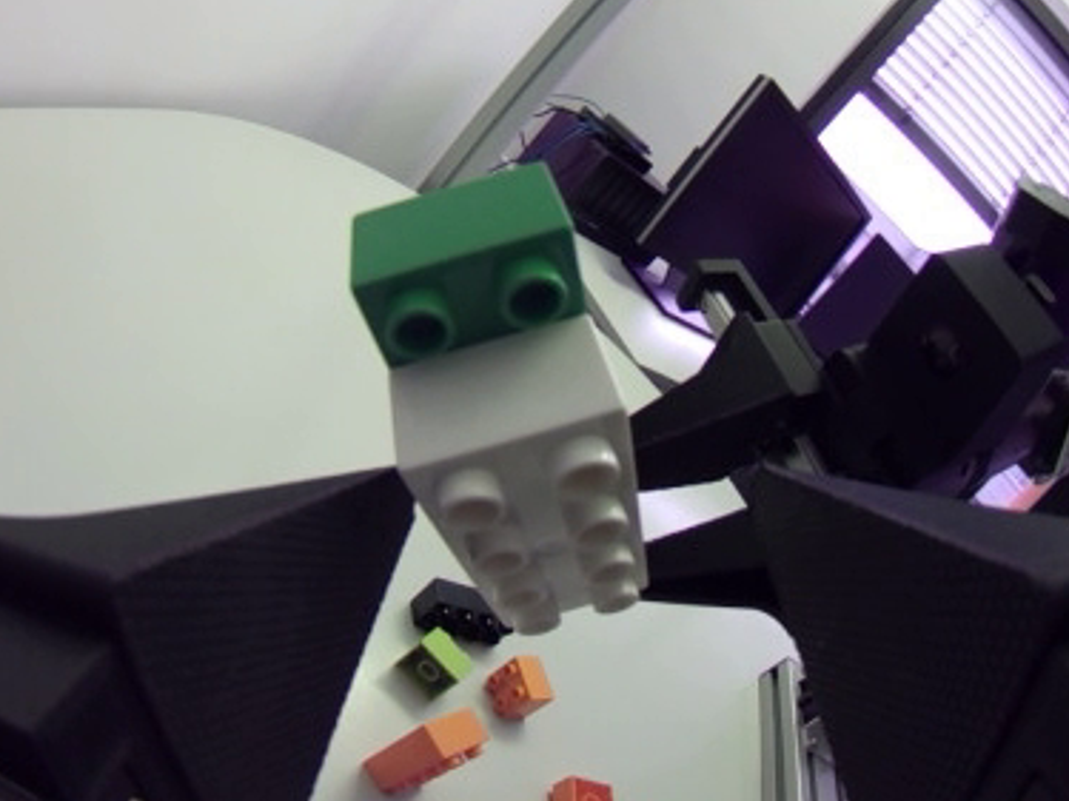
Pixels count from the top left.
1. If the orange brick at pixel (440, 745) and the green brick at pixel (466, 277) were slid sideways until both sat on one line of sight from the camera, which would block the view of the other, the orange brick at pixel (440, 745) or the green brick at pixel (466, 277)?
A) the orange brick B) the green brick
B
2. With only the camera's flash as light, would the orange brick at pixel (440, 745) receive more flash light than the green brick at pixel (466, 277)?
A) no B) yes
A
